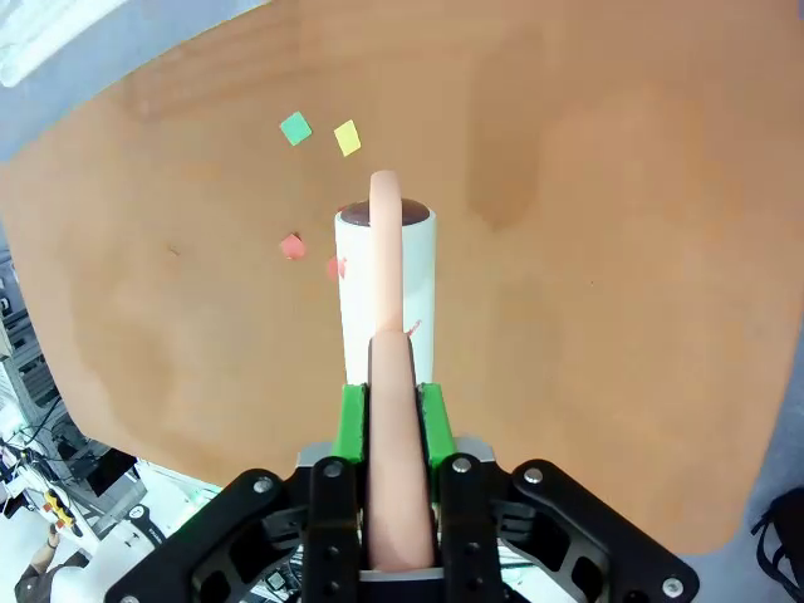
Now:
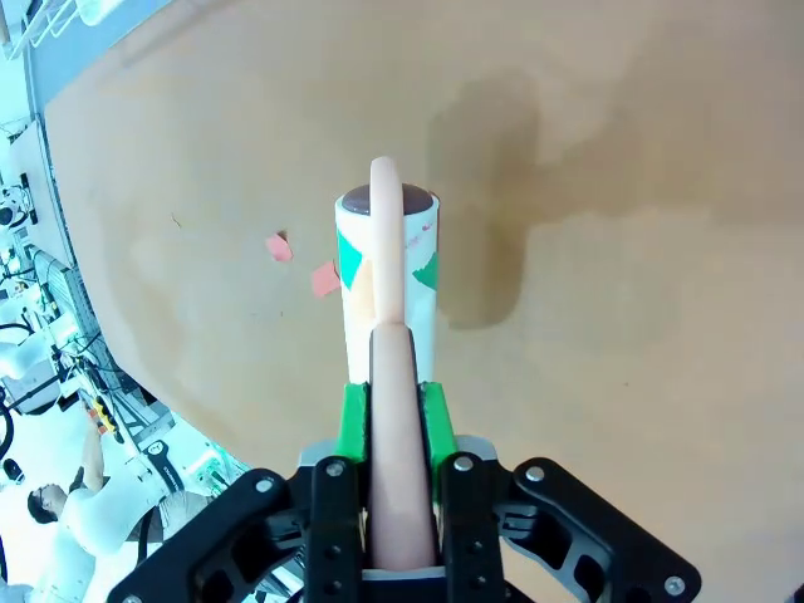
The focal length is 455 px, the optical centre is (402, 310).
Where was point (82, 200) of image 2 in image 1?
[45, 261]
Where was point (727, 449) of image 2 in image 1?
[678, 310]
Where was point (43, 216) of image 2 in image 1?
out of view
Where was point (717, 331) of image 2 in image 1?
[646, 224]
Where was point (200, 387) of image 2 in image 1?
[193, 421]
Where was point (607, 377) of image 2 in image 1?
[579, 279]
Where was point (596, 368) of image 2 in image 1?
[570, 274]
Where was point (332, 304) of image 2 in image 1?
hidden
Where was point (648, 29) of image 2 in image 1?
[568, 43]
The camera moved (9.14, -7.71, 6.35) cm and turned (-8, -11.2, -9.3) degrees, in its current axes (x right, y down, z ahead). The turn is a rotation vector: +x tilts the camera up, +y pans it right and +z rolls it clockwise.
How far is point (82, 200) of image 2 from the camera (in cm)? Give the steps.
Match in image 1: (45, 261)
Lens distortion: too large to triangulate
Depth by eye: about 64.1 cm
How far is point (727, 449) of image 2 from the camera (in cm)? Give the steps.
Match in image 1: (678, 310)
Lens distortion: too large to triangulate
Depth by eye: about 19.9 cm
